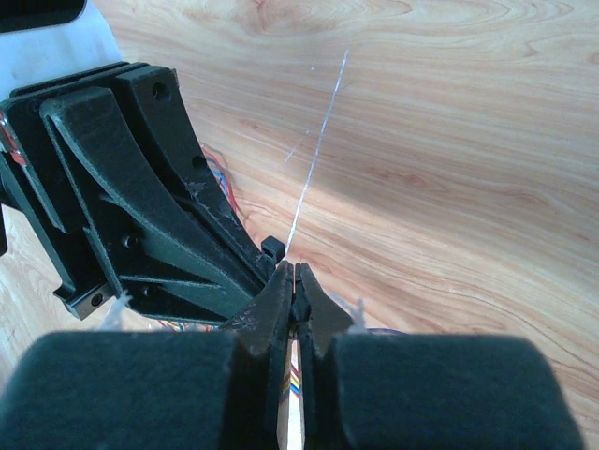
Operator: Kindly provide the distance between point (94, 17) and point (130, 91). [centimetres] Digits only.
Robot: 3.9
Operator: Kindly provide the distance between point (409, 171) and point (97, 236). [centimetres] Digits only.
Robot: 18.0
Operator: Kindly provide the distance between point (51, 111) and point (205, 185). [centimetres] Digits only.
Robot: 5.9
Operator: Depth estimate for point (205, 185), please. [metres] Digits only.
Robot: 0.153
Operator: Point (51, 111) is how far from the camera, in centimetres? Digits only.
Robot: 11.4
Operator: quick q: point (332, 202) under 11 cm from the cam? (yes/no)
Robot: No
